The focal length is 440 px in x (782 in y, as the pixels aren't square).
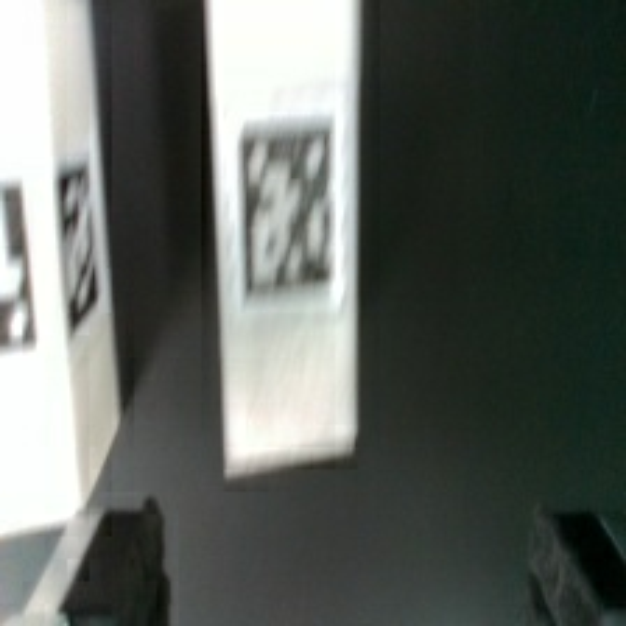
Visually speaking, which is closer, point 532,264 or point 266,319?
point 266,319

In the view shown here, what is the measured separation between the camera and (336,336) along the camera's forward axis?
102 millimetres

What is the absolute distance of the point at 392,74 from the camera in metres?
0.127

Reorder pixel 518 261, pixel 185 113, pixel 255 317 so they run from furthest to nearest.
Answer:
pixel 518 261, pixel 185 113, pixel 255 317

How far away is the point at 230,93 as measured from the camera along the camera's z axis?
93 mm

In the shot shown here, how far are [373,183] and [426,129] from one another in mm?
18

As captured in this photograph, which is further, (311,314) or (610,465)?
(610,465)

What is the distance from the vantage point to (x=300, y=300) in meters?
0.100

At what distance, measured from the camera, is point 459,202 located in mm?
135

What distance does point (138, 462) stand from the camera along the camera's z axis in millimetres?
132

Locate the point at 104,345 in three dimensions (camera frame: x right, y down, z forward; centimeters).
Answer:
(-5.5, 0.5, 11.5)

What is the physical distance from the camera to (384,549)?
0.488 ft

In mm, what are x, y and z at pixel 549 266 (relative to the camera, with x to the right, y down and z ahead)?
(75, -7, 143)

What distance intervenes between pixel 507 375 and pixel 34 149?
5.32 inches

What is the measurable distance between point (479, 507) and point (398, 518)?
0.029 meters

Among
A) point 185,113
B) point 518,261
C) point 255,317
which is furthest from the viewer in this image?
point 518,261

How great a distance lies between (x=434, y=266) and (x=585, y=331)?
5.6 cm

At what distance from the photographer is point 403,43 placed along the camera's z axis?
0.126 meters

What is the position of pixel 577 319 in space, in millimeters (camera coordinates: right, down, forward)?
(86, 2, 147)

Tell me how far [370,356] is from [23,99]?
9.5 centimetres

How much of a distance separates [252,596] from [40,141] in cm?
9.8

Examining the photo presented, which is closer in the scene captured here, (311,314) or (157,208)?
(311,314)

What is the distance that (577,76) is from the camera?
0.135 metres
